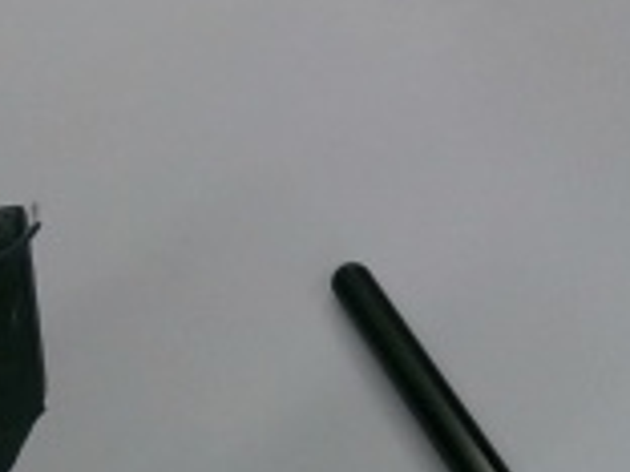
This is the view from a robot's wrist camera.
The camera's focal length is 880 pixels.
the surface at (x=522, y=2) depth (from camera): 12.4 inches
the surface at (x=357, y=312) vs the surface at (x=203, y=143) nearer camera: the surface at (x=357, y=312)
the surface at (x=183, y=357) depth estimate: 9.3 inches
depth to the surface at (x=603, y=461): 8.3 inches
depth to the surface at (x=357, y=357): 9.2 inches
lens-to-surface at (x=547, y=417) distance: 8.6 inches
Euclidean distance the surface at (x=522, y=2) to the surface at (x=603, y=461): 6.9 inches
